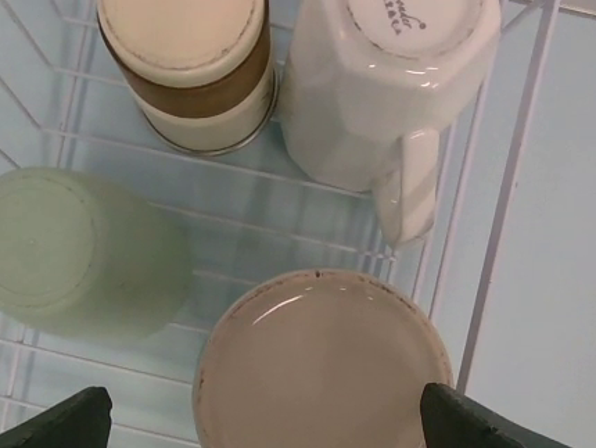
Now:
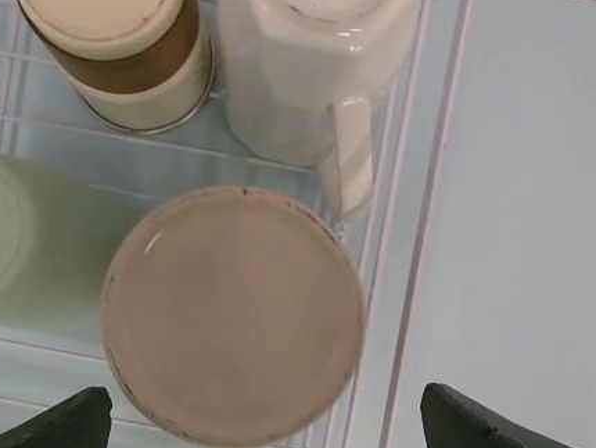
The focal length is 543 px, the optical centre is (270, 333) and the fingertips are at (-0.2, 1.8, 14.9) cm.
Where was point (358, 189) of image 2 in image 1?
[419, 219]
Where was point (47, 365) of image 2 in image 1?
[87, 376]
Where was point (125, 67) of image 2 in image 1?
[198, 94]
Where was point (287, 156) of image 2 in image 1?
[343, 180]
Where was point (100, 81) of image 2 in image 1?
[170, 105]
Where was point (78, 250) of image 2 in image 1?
[143, 270]
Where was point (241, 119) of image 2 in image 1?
[302, 145]
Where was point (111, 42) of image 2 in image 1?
[189, 71]
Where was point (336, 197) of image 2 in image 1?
[393, 225]
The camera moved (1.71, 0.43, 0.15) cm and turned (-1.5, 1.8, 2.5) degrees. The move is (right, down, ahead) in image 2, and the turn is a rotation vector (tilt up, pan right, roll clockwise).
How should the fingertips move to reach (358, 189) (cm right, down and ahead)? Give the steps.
Same point in image 1: (419, 219)
Lens distortion: small
Without the rotation = (419, 219) rotated by (1.5, -1.8, -2.5) degrees = (396, 199)
Parallax in x = 396 - 358 = 38 px
Pixels from centre = 396 - 270 = 126 px
Depth = (focal length * move right - pixels from centre * move ahead) / parallax = (543 * 1.71 - 126 * 0.15) / 38 = (928.53 - 18.9) / 38 = 909.63 / 38 = 23.9 cm
Right of the camera = (x - centre x) * depth / focal length = (358 - 270) * 23.9 / 543 = 3.9 cm
Down from the camera = (y - centre y) * depth / focal length = (189 - 333) * 23.9 / 543 = -6.3 cm
From the fingertips = (right, down, depth) - fingertips = (3.9, -6.3, 23.9) - (-0.2, 1.8, 14.9) = (4.1, -8.1, 9.0) cm
Would the fingertips close on that exact spot? no
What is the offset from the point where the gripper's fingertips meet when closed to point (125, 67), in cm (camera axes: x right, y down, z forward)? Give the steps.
Same point in image 1: (198, 94)
Lens distortion: small
Without the rotation = (198, 94) rotated by (1.5, -1.8, -2.5) degrees = (169, 79)
Parallax in x = 169 - 125 = 44 px
Pixels from centre = 169 - 270 = -101 px
Depth = (focal length * move right - pixels from centre * move ahead) / parallax = (543 * 1.71 - (-101) * 0.15) / 44 = (928.53 - (-15.15)) / 44 = 943.68 / 44 = 21.4 cm
Right of the camera = (x - centre x) * depth / focal length = (125 - 270) * 21.4 / 543 = -5.7 cm
Down from the camera = (y - centre y) * depth / focal length = (67 - 333) * 21.4 / 543 = -10.5 cm
From the fingertips = (right, down, depth) - fingertips = (-5.7, -10.5, 21.4) - (-0.2, 1.8, 14.9) = (-5.5, -12.3, 6.5) cm
Would the fingertips close on that exact spot? no
